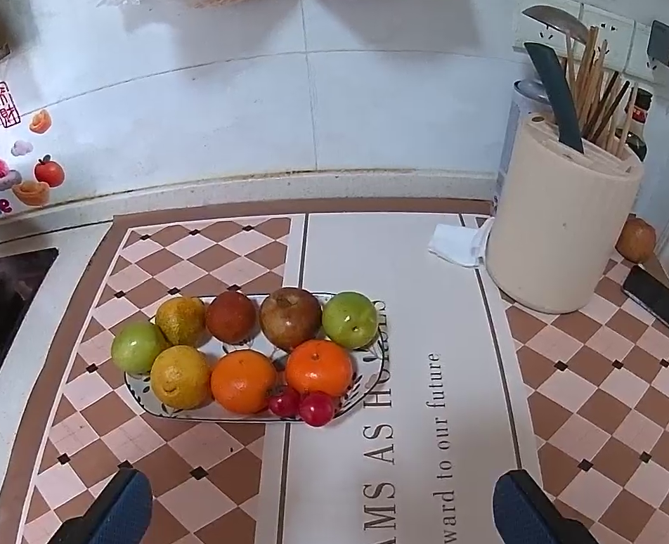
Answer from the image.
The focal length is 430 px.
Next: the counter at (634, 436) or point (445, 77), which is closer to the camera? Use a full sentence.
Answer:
In the depth comparison of the counter at (634, 436) and point (445, 77), the closer one is the counter at (634, 436).
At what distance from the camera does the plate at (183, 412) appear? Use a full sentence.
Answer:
The distance between the lens and the plate at (183, 412) is 15.4 in.
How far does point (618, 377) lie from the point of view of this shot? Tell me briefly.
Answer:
Point (618, 377) sits 16.4 in from the camera.
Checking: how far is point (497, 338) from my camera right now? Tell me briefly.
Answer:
Point (497, 338) is at a depth of 18.3 in.
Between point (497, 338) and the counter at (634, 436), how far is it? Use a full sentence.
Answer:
The counter at (634, 436) and point (497, 338) sit about 7.8 in from each other.
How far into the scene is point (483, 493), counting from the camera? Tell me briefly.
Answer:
Point (483, 493) has a depth from the camera of 13.3 in.
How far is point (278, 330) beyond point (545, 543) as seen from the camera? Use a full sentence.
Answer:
Compared with point (545, 543), point (278, 330) is farther from the lens by 13.4 in.
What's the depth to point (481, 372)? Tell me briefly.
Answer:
The distance between the lens and point (481, 372) is 17.0 in.
